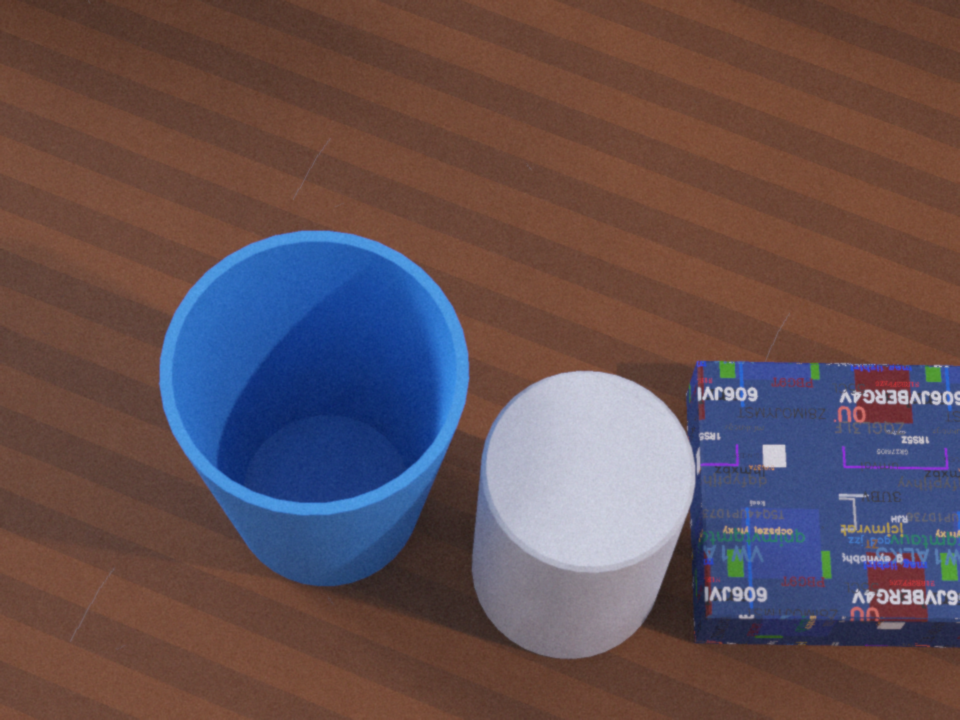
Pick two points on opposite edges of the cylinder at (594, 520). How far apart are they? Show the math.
Real size ≈ 5.2 cm
Opposite edges: (480, 478), (672, 549)
Apparent size = sqrt((672 - 480)^2 + (549 - 478)^2) = 205 px
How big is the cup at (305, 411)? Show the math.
Real size ≈ 7.6 cm
Opposite edges: (204, 480), (454, 311)
Apparent size = sqrt((454 - 204)^2 + (480 - 311)^2) = 302 px
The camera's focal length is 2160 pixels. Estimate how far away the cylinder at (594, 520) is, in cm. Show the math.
Distance from the camera = focal length * real size / apparent size = 2160 * 5.2 / 205 = 54.8 cm
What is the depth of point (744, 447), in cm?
60.9
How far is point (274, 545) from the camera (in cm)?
57.1
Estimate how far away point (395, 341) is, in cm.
58.3
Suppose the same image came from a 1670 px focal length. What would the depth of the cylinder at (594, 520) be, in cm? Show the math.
Distance from the camera = focal length * real size / apparent size = 1670 * 5.2 / 205 = 42.4 cm
